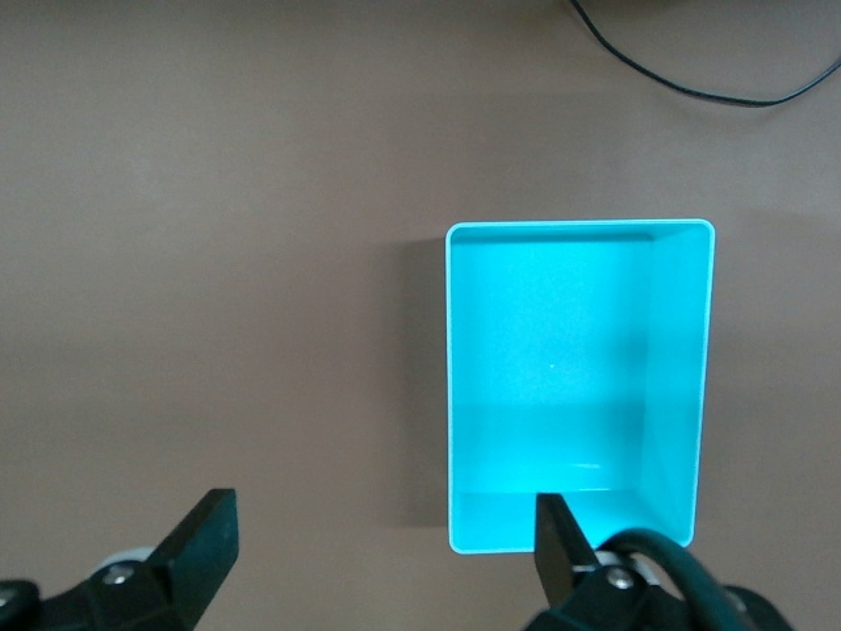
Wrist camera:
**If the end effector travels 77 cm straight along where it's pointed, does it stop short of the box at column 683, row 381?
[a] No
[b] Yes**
a

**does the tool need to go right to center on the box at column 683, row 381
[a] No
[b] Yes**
b

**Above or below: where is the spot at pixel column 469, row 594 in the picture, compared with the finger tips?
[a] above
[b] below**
b

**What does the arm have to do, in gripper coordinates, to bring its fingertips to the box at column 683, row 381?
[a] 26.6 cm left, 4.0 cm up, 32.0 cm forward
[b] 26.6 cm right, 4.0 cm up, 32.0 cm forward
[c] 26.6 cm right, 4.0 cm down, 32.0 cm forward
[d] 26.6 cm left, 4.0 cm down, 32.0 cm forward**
c

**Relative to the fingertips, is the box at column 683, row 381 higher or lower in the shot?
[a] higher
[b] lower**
a

